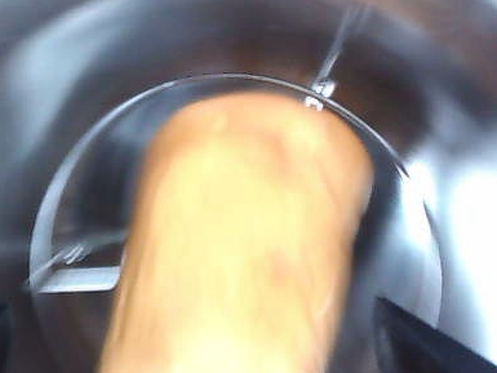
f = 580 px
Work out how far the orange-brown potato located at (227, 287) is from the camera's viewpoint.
That's 11.2 centimeters.
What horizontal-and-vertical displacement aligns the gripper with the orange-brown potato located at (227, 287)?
Move 0.6 centimeters right and 1.3 centimeters up.
